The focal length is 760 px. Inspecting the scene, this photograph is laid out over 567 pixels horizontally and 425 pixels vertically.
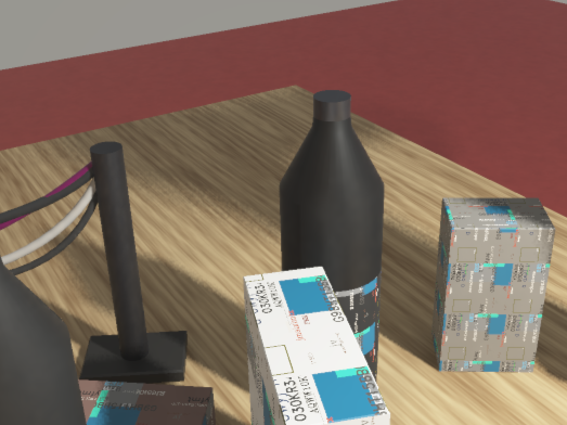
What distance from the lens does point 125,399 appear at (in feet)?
2.122

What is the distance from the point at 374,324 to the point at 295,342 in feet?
0.645

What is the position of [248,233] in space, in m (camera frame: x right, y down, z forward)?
(-0.047, 0.029, 1.038)

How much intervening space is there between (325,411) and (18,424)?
0.174m

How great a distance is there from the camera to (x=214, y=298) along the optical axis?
2.961ft

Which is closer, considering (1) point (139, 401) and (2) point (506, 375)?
(1) point (139, 401)

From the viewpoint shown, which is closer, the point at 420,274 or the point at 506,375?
the point at 506,375

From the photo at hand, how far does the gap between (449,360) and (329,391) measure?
352mm

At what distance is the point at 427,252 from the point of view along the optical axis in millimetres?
985

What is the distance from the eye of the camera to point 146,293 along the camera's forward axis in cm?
91.6

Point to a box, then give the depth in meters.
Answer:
(490, 283), 0.725 meters

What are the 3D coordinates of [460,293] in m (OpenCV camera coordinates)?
(0.170, 0.078, 0.732)

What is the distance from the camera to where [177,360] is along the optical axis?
0.780 meters

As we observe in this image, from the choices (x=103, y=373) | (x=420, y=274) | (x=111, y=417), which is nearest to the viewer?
(x=111, y=417)

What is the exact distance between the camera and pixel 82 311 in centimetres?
88.5

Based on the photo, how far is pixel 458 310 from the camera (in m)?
0.741

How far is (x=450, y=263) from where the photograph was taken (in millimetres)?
717

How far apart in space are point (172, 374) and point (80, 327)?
0.152 metres
